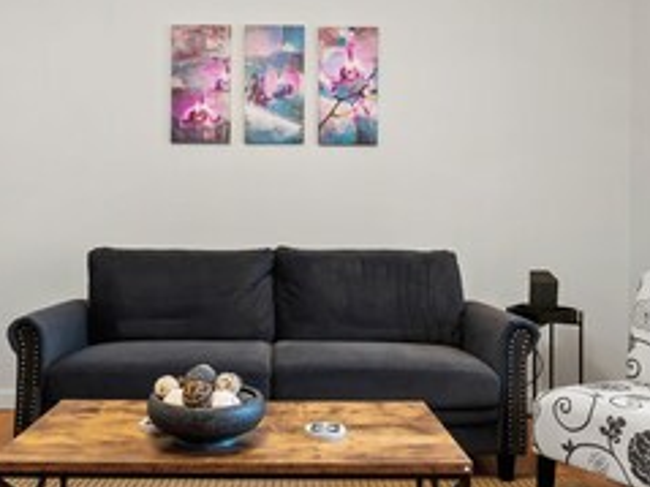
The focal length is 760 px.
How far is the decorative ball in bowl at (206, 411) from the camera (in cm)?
196.4
